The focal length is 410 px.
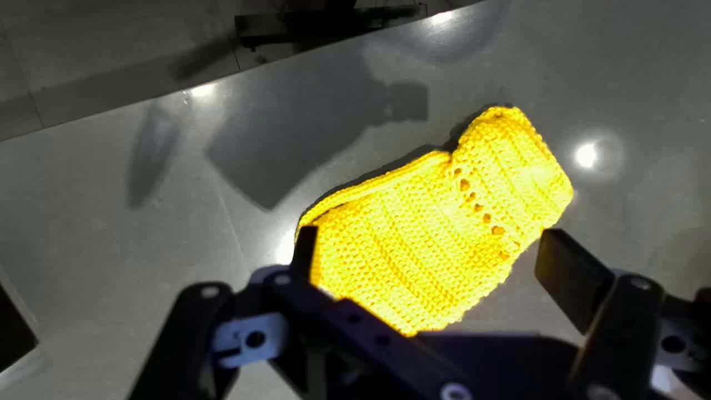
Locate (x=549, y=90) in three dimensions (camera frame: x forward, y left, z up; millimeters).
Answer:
(445, -210, 121)

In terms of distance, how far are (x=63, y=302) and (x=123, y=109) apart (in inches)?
7.83

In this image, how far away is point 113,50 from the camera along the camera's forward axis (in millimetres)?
1160

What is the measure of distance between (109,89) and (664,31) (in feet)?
4.18

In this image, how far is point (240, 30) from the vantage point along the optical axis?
3.641ft

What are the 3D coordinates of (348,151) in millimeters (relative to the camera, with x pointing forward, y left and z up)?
(424, 9, 51)

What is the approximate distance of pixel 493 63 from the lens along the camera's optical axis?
1.427 ft

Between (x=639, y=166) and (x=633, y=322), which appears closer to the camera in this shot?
(x=633, y=322)

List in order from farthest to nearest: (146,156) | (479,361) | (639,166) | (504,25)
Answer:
(639,166), (504,25), (146,156), (479,361)

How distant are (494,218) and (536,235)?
0.05 metres

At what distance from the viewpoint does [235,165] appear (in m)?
0.41

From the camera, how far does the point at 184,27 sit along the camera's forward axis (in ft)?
3.86

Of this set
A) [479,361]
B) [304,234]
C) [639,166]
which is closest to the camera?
[479,361]

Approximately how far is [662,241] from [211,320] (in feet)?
1.80

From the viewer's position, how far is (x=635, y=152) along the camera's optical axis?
18.28 inches

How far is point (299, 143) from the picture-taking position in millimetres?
417

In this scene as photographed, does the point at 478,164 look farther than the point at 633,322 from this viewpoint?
Yes

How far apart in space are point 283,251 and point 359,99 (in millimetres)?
176

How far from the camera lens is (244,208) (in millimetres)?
416

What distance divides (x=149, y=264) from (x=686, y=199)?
1.972 ft

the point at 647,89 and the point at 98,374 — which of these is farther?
the point at 647,89

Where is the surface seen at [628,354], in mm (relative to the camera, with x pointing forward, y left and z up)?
(82, -55, -31)

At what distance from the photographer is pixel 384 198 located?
1.350 ft
